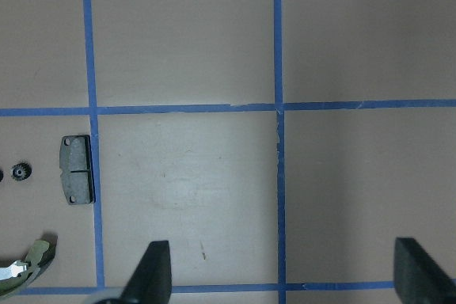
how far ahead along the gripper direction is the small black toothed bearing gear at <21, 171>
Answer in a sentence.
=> The forward distance from the fingertips along the gripper's axis to the small black toothed bearing gear at <21, 171> is 30.5 cm.
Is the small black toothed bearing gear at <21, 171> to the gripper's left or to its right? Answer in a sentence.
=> Aligning the TCP with the small black toothed bearing gear at <21, 171> requires a shift to the left.
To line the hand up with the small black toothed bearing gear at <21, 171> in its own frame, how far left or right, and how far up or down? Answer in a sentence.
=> Aligning the claw with the small black toothed bearing gear at <21, 171> in the tool frame takes 30.7 cm left and 4.7 cm down.
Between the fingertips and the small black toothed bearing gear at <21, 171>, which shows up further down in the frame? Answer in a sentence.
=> In the frame, the fingertips appear further down.
